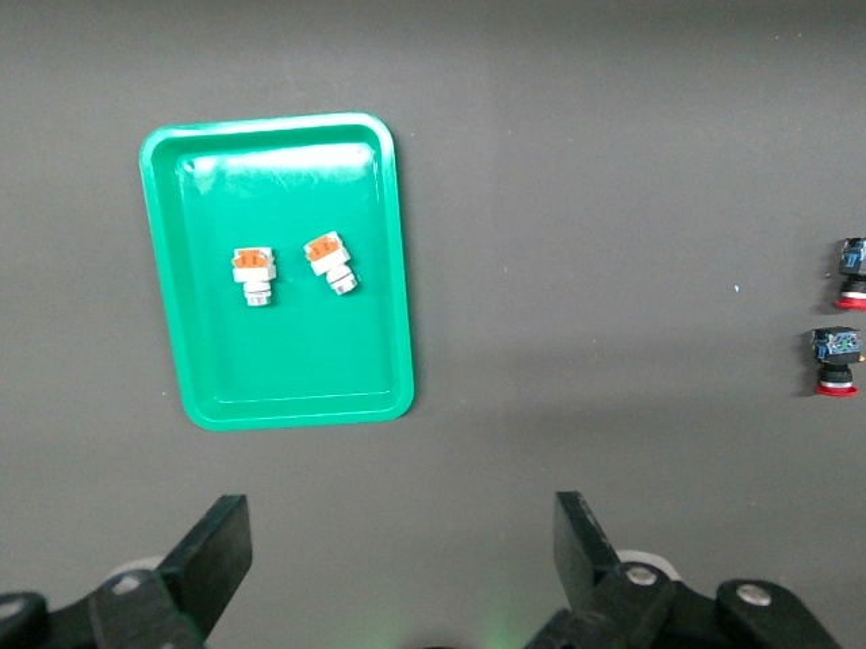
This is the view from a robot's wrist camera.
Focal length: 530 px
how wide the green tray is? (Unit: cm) 26 centimetres
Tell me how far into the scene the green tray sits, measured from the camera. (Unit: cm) 61 centimetres
